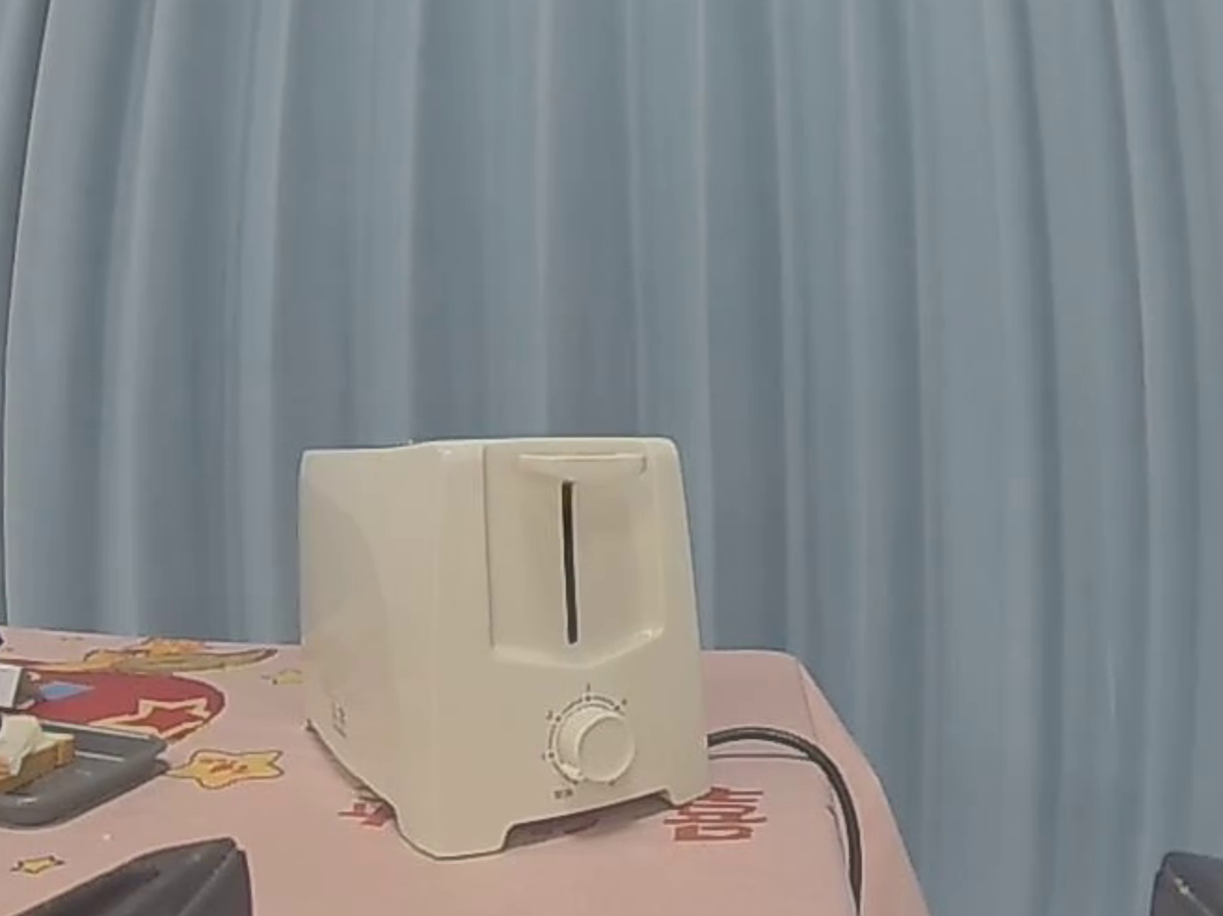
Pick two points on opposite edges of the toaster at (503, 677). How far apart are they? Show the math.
True size ≈ 15.3 cm
Opposite edges: (486, 440), (515, 828)
Apparent size = sqrt((515 - 486)^2 + (828 - 440)^2) = 389 px
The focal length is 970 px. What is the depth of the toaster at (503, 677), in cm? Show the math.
Distance from the camera = focal length * true size / apparent size = 970 * 15.3 / 389 = 38.2 cm
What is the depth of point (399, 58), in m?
1.28
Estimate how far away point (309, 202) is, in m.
1.28
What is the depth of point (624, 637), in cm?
39.7
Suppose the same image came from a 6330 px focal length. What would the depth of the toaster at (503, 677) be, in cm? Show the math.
Distance from the camera = focal length * true size / apparent size = 6330 * 15.3 / 389 = 249.0 cm
